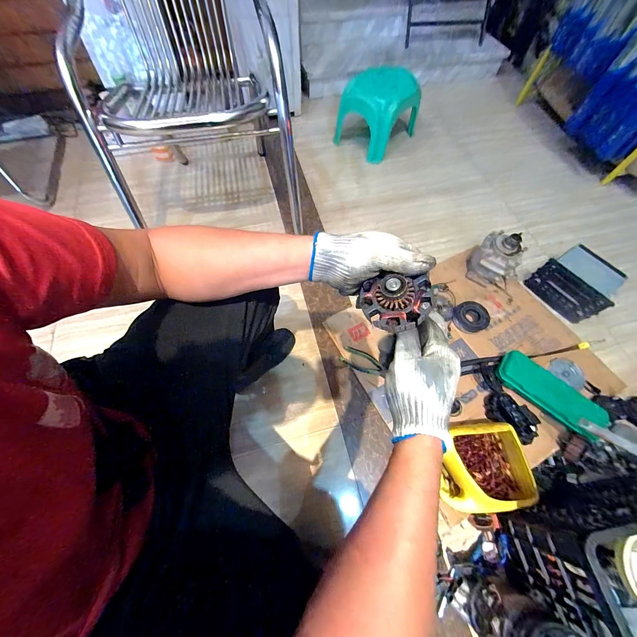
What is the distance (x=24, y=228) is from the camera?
0.691 ft

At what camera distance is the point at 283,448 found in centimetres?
72.4

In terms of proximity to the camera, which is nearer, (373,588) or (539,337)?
(373,588)

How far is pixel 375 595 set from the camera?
0.629 feet

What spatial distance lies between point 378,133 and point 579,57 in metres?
1.02

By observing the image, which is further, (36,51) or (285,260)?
(36,51)

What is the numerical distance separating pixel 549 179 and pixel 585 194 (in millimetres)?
164

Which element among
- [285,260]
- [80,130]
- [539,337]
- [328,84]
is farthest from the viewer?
[328,84]

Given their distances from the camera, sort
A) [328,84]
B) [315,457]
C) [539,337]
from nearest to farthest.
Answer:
[315,457], [539,337], [328,84]

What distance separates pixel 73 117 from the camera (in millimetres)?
1219

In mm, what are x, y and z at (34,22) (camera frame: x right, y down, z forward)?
(-1024, -1066, 963)

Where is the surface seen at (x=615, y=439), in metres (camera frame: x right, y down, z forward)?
(0.624, 0.255, 0.562)

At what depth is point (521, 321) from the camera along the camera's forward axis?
91.1 centimetres

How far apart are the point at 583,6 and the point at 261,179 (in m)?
1.60

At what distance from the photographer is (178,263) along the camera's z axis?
321 millimetres

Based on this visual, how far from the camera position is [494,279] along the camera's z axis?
964 mm

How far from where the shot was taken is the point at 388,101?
1.15m

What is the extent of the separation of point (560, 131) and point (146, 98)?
1.90 metres

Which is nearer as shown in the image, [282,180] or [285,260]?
[285,260]

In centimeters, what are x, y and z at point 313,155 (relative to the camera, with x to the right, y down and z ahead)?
(-2.4, -73.4, 120.3)

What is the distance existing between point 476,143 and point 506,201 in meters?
0.45

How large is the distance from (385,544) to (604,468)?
862 mm

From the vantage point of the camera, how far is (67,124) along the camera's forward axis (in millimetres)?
1238
